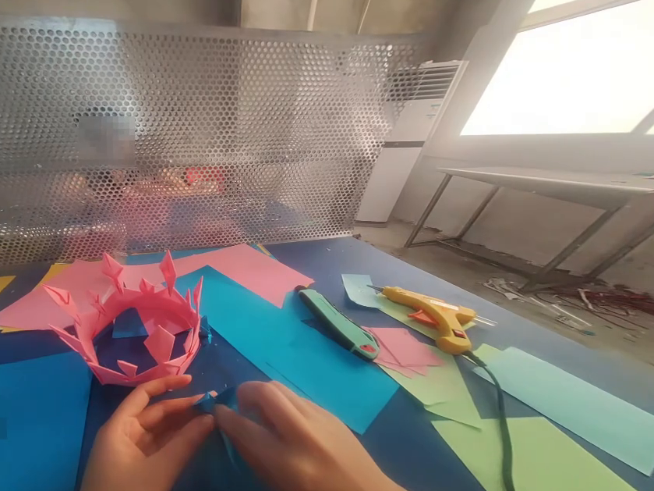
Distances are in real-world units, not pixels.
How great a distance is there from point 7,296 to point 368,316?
1.917 ft

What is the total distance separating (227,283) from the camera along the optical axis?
412mm

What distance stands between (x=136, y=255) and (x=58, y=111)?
67.37 inches

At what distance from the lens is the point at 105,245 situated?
0.405 metres

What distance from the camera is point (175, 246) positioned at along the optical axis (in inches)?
18.90

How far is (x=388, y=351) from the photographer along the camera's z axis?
36.5 centimetres

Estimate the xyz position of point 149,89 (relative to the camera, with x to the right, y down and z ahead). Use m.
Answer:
(-0.837, -1.090, 1.016)

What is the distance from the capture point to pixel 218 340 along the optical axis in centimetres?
29.9

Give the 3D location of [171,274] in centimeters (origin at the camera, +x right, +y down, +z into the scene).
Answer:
(-17.2, 4.7, 25.2)

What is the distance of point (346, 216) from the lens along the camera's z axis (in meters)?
0.701

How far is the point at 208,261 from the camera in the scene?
44.5 centimetres

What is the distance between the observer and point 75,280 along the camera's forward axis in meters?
0.317

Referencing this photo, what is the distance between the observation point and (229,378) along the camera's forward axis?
0.837 feet

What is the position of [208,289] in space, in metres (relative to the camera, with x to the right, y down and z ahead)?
(-0.184, 0.101, 0.384)

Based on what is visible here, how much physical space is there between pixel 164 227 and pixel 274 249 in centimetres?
28.2
